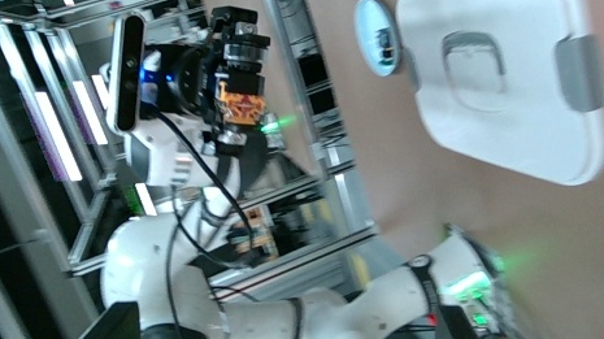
**Vertical misalignment, gripper frame, to the white box at 518,66: how much and which way? I need it in centimetres.**
up: 8.6

**How far ahead of the fingertips, along the gripper's axis, is the white box at 518,66? I need it in centimetres.**
35.5

**Fingertips to the held switch at 237,94: how far? I need it in centimetres.**
32.8

